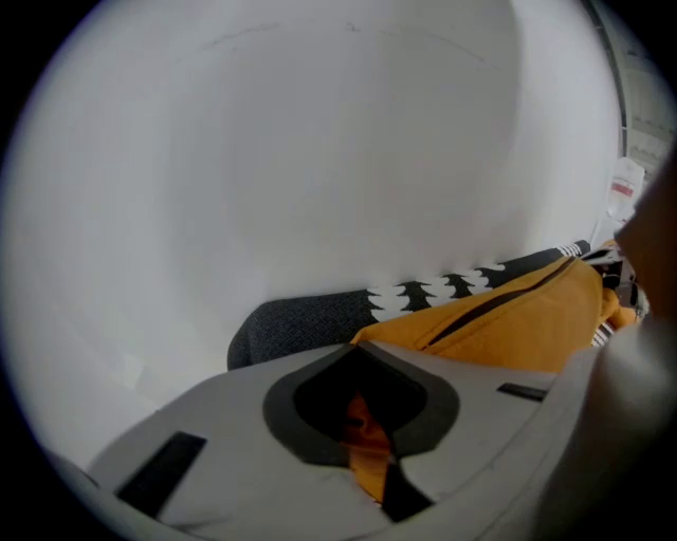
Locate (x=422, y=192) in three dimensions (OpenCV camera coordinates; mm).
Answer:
(79, -76, 144)

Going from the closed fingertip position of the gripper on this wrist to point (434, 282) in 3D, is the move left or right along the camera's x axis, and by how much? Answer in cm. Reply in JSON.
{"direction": "right", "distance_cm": 10.6}

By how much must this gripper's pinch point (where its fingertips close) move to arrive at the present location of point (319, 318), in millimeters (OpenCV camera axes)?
(-34, 0, 49)

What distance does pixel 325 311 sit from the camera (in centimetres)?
16.5

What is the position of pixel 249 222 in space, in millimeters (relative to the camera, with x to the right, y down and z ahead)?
(-88, -41, 131)

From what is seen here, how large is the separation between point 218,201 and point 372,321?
19.1 centimetres

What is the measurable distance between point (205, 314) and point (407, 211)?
0.916 feet

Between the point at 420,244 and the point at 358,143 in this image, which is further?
the point at 420,244

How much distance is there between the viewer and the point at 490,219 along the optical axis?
17.3 centimetres

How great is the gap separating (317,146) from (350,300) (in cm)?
15.3

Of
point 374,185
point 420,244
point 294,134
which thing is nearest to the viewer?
point 294,134

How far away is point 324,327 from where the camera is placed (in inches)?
6.13

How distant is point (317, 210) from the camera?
138mm

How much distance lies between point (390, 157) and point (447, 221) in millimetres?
100

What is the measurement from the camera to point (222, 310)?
17.1cm

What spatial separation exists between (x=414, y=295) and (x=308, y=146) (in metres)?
0.187

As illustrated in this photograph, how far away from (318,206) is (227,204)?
8.4cm

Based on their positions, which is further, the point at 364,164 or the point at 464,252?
the point at 464,252

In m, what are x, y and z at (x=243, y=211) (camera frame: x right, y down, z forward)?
(-0.091, -0.050, 0.125)

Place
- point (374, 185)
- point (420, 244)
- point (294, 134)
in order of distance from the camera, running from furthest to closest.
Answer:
point (420, 244) → point (374, 185) → point (294, 134)

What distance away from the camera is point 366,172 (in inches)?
5.02

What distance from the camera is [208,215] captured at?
0.119m

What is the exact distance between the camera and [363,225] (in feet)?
0.499

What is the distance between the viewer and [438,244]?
179 millimetres

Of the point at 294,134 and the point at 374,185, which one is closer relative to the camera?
the point at 294,134

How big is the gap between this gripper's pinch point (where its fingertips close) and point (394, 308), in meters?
0.077
